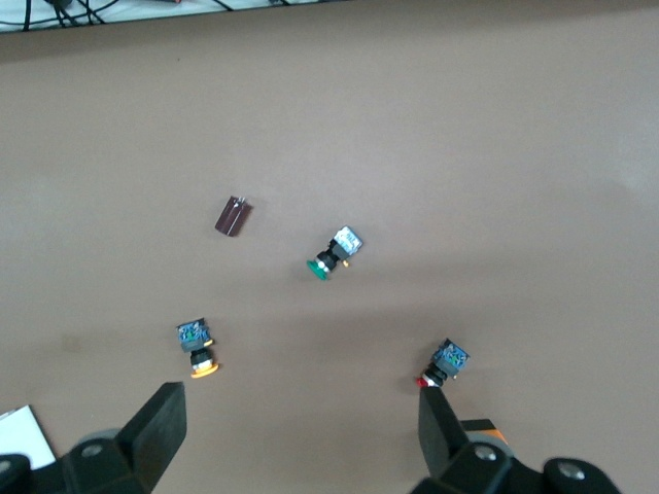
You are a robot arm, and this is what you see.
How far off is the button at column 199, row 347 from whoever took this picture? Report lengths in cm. 55.8
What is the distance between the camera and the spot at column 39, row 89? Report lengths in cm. 56.7
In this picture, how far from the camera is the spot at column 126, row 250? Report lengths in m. 0.582
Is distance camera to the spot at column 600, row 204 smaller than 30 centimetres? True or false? false
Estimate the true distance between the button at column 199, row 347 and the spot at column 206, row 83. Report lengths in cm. 37.1
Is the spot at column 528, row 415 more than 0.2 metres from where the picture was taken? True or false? true
